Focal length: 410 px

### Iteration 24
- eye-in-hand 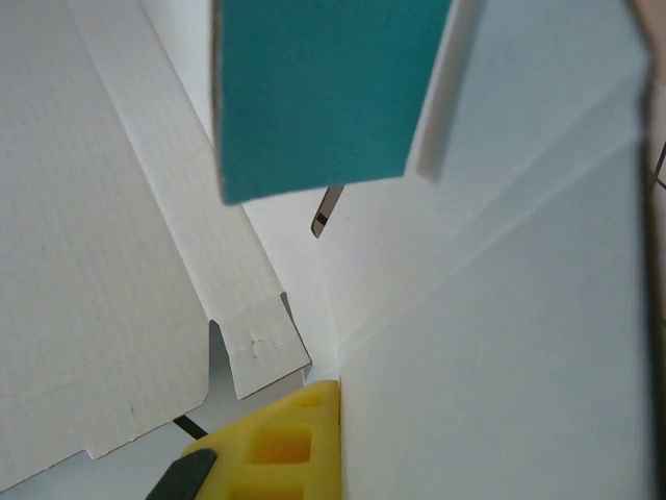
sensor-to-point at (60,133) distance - 0.16 metres
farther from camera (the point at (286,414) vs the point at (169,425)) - the point at (169,425)

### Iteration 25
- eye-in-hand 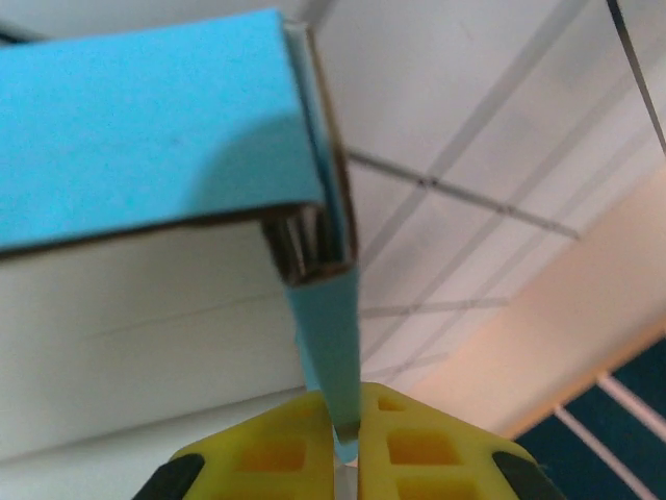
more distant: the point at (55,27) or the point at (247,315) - the point at (247,315)
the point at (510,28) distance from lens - 0.15 metres
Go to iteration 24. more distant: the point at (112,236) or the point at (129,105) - the point at (112,236)
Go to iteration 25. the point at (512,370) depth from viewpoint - 0.45 metres
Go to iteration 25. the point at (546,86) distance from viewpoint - 0.19 metres
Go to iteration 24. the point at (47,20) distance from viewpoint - 0.17 metres
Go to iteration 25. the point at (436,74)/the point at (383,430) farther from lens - the point at (436,74)
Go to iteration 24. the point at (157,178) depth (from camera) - 0.17 metres
